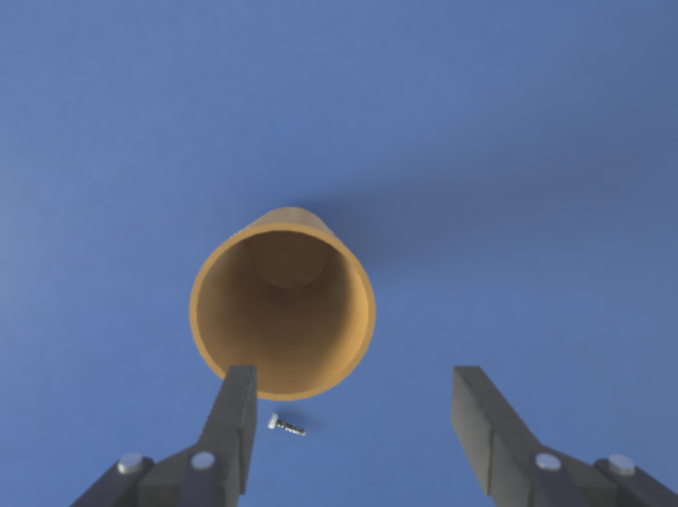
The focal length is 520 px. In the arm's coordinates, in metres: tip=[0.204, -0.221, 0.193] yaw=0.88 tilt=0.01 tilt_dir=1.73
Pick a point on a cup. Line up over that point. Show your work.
Cup: pixel (283, 305)
Where the gripper would land: (328, 254)
Error right in the picture ~ -0.027 m
Error up in the picture ~ -0.024 m
Picture right, in the arm's axes = (cos(yaw), sin(yaw)) = (cos(0.88), sin(0.88)) = (0.637, 0.771)
Picture up, in the arm's axes = (-sin(yaw), cos(yaw)) = (-0.771, 0.637)
Move = error right * picture right + error up * picture up = -0.027 * (0.637, 0.771) + (-0.024) * (-0.771, 0.637) = (0.001, -0.036) m
Goal = tip + move = (0.204, -0.221) + (0.001, -0.036) = (0.205, -0.257) m
Length of the move = sqrt(0.001**2 + (-0.036)**2) = 0.036 m
Lined up before the move (within 0.02 m)? 0.036 >= 0.02, so no
